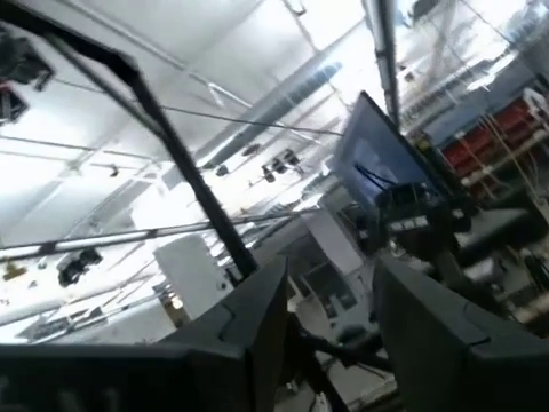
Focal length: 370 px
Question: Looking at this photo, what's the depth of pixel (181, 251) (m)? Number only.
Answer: 4.988

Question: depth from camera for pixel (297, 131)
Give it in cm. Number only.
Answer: 504.1

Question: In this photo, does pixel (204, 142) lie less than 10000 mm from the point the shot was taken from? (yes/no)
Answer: Yes.

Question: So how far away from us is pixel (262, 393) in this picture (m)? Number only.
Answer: 0.072

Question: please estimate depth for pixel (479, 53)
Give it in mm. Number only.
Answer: 4703

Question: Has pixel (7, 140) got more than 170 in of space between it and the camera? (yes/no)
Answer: No.

